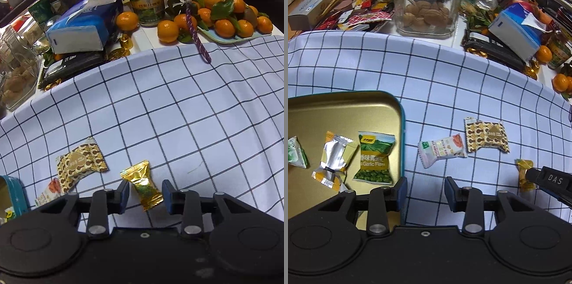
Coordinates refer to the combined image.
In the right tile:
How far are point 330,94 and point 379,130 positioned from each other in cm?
9.4

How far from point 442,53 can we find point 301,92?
0.246 meters

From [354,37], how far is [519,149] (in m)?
0.314

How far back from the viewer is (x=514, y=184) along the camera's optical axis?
8.58 inches

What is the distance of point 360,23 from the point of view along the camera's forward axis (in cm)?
21.9

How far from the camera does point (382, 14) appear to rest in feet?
0.787

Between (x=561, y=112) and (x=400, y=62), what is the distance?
33.2cm

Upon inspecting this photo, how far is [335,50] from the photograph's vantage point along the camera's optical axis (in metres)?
0.203

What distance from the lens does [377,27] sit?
23.6 centimetres

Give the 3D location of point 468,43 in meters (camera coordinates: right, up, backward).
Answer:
(0.068, 0.174, -0.246)

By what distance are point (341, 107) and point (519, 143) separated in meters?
0.283

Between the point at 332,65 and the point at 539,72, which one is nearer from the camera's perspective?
the point at 332,65

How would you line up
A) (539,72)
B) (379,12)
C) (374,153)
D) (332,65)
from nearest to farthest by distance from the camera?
1. (374,153)
2. (332,65)
3. (379,12)
4. (539,72)

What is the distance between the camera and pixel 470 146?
0.216 metres

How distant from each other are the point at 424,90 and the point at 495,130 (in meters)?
0.119

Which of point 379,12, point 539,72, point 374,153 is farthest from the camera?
point 539,72

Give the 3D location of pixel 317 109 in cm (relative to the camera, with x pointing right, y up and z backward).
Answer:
(-18.1, 5.3, -21.5)

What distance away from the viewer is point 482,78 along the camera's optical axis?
9.28 inches

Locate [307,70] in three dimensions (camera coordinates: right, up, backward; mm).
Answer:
(-205, 122, -198)

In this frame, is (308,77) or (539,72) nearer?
(308,77)

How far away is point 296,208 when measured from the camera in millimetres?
174

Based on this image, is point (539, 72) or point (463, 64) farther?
point (539, 72)

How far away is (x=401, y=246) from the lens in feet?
0.164
